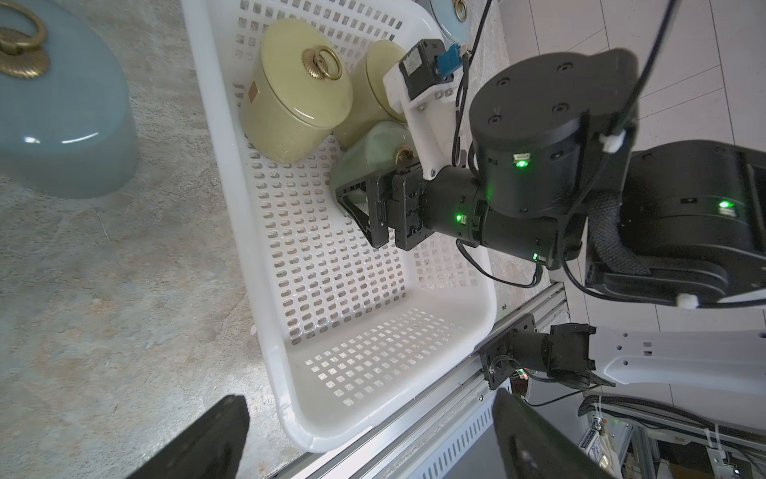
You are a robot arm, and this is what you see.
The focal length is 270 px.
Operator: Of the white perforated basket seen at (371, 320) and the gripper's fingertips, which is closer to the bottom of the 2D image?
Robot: The gripper's fingertips.
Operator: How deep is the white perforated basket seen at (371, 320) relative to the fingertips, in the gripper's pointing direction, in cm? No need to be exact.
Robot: Approximately 18 cm.
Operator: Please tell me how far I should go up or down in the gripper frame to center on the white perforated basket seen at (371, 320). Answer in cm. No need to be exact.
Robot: Down 12 cm.
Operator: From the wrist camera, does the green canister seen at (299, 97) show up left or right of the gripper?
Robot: Left.
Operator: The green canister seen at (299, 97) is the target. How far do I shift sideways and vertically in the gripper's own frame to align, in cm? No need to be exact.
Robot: Left 6 cm; up 9 cm.
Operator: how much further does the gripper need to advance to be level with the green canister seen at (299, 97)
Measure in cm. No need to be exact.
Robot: Approximately 17 cm.
